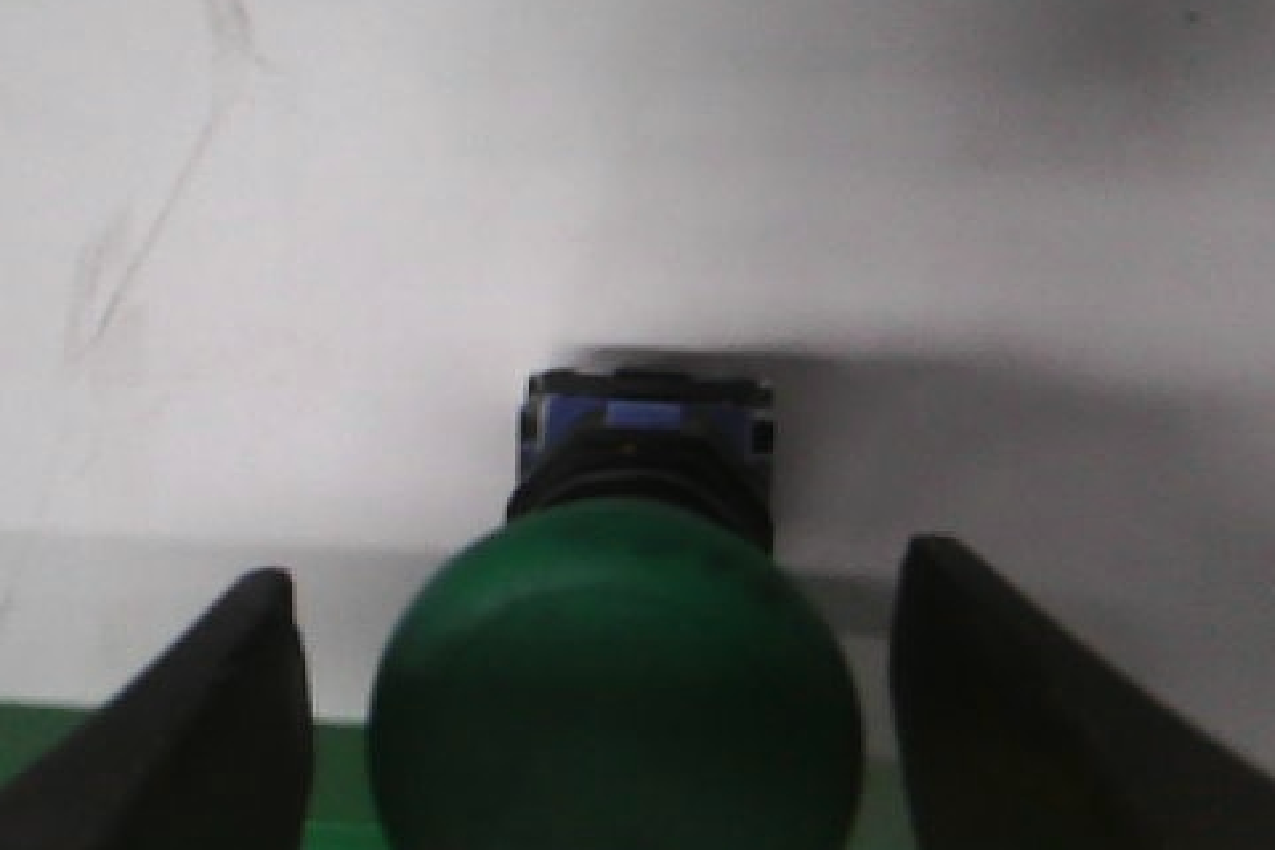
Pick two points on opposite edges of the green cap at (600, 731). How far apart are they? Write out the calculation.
Physical span ≈ 3.9 cm
Opposite edges: (367, 731), (861, 731)
Span in pixels = 861 − 367 = 494 px
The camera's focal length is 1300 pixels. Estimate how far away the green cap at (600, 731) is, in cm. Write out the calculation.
Distance = focal length × physical span ÷ span in pixels = 1300 × 3.9 ÷ 494 = 10.3 cm
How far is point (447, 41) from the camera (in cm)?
17.3
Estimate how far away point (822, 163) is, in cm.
17.1
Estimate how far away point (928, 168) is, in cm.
17.0
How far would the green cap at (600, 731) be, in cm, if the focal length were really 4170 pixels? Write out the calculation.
Distance = focal length × physical span ÷ span in pixels = 4170 × 3.9 ÷ 494 = 32.9 cm
